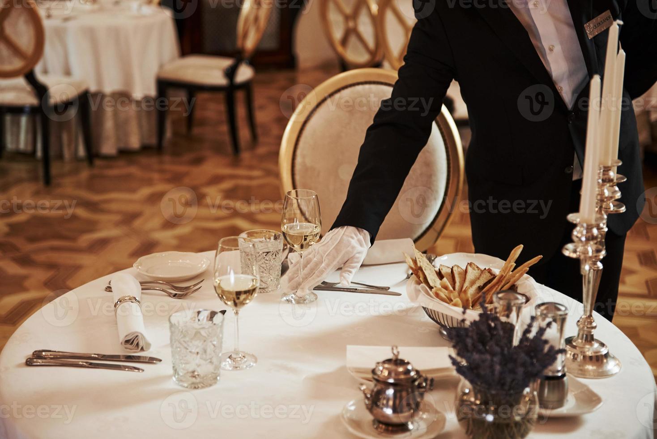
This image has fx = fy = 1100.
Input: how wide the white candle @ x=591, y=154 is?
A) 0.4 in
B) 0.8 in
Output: B) 0.8 in
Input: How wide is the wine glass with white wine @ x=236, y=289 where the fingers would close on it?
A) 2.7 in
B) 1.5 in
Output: A) 2.7 in
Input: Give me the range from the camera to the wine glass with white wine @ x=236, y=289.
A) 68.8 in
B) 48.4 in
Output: A) 68.8 in
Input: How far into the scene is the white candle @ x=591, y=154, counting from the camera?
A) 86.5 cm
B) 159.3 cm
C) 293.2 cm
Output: B) 159.3 cm
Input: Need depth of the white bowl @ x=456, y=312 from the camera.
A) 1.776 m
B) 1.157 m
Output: A) 1.776 m
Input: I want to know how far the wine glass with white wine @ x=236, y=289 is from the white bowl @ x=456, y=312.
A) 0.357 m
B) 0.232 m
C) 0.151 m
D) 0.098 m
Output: A) 0.357 m
